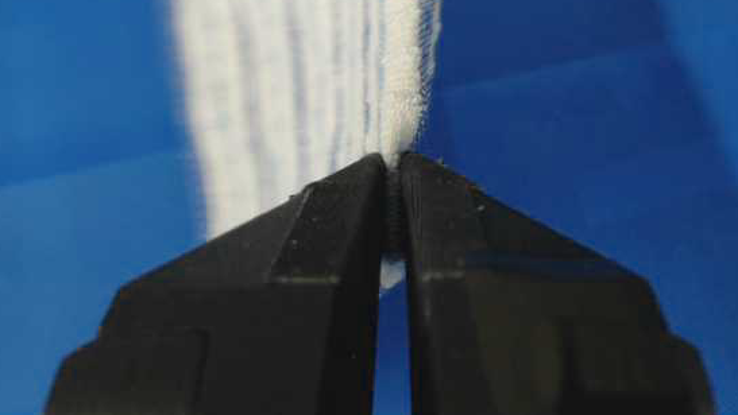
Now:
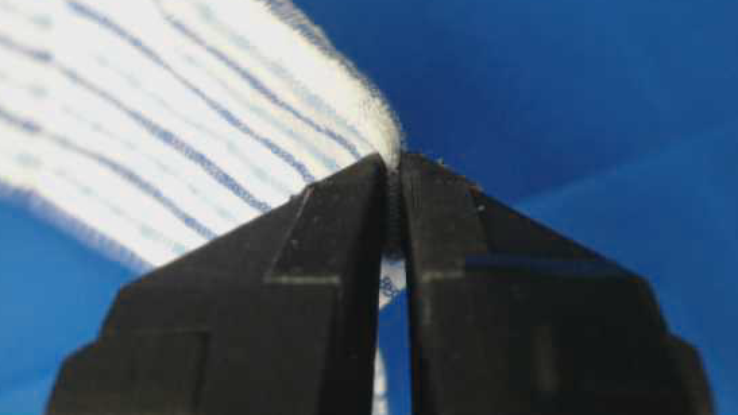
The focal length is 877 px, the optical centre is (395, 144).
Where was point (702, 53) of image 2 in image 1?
out of view
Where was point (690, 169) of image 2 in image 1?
out of view
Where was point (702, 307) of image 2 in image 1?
out of view
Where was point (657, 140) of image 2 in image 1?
out of view
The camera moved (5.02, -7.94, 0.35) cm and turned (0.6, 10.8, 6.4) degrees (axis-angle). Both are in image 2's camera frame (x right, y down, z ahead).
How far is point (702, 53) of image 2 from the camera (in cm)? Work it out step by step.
In image 1: out of view, so can't triangulate
Estimated depth ≈ 33.5 cm
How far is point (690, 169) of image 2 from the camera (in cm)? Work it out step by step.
In image 1: out of view, so can't triangulate
Estimated depth ≈ 31.7 cm
